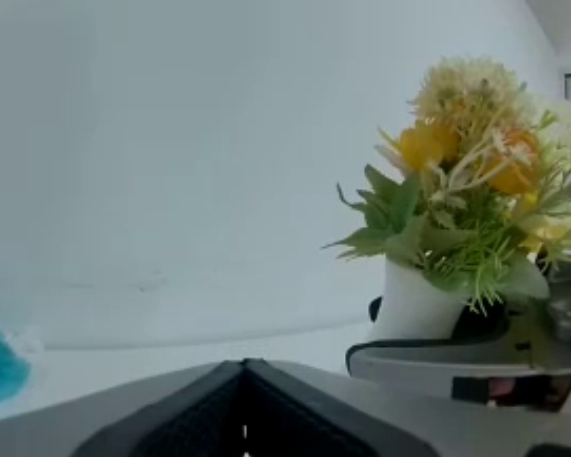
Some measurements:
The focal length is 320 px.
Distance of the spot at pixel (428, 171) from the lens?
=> About 15.4 centimetres from the camera.
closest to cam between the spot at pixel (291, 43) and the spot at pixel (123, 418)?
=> The spot at pixel (123, 418) is nearer the lens.
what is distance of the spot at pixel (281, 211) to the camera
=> Roughly 51.0 centimetres.
